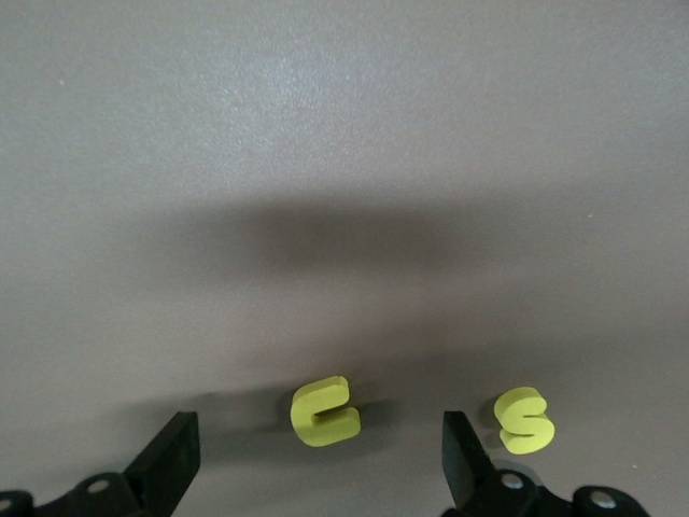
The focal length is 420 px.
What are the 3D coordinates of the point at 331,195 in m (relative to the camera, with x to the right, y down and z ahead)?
(-0.006, -0.024, 0.145)

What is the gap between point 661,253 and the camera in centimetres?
15.7

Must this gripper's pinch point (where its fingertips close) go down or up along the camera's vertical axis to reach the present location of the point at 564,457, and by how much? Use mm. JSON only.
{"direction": "down", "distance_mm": 19}

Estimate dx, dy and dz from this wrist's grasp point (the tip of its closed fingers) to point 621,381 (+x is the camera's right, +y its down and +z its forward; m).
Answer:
(0.121, -0.014, 0.003)

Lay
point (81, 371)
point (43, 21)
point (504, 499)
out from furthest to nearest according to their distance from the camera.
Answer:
point (81, 371)
point (43, 21)
point (504, 499)

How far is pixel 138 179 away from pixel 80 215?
0.080 ft

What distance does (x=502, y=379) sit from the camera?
16.4 centimetres

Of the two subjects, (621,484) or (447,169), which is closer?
(447,169)

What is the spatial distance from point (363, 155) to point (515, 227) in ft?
0.200

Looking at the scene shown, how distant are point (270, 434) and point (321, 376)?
0.104ft

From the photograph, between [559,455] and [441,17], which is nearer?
[441,17]

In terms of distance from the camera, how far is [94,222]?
14.3 cm

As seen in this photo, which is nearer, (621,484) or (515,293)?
(515,293)

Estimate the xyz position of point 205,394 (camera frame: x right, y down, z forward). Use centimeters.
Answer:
(-5.4, 5.0, 15.8)

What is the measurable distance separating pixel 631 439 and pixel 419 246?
0.410 ft

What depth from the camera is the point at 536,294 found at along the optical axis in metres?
0.157

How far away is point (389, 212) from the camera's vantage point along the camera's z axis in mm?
148

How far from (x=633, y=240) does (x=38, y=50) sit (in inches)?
8.45

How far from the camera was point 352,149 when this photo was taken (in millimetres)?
142

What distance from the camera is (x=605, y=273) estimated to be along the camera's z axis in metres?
0.157

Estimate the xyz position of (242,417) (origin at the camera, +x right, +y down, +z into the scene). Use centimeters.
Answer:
(-4.1, 6.0, 16.1)

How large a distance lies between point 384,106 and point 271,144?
0.040 metres

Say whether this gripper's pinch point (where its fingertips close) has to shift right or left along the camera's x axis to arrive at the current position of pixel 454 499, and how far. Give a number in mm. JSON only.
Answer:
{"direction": "right", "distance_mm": 44}

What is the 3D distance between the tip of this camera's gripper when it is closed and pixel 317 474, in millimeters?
24

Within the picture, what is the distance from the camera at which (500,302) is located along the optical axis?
15.7 centimetres

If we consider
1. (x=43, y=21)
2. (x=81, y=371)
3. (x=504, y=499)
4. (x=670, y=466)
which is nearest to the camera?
(x=504, y=499)

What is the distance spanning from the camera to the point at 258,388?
0.522 ft
